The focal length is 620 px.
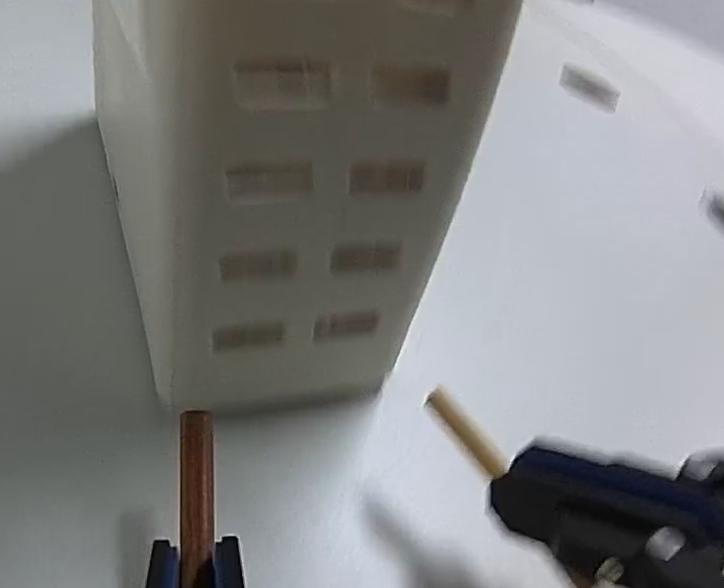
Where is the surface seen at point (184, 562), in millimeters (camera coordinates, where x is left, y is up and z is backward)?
(32, -50, -106)

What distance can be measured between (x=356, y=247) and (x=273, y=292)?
0.023 metres

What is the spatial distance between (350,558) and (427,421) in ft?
0.186

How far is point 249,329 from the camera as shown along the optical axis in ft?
0.516

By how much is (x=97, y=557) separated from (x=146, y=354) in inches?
2.84

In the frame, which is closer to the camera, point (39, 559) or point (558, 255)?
point (39, 559)

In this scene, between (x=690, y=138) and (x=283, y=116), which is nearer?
(x=283, y=116)

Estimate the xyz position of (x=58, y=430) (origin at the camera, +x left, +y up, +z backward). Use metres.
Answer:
(0.089, -0.039, -0.165)

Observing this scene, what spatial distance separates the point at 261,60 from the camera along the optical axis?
0.105 metres

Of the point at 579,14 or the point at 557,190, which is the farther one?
the point at 579,14

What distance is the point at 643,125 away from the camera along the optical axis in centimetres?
50.1

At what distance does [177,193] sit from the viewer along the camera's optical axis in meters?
0.121

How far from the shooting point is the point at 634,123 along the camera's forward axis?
494 millimetres

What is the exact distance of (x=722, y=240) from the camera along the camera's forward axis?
38.6 centimetres

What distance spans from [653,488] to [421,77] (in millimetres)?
97

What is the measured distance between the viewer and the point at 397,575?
0.160m

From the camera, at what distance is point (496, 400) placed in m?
0.219

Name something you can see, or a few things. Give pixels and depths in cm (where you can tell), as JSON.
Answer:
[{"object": "bamboo stick", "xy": [465, 427]}, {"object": "cream slotted utensil holder", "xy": [305, 142], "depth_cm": 12.1}, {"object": "dark brown chopstick", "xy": [194, 484], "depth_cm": 11.9}]
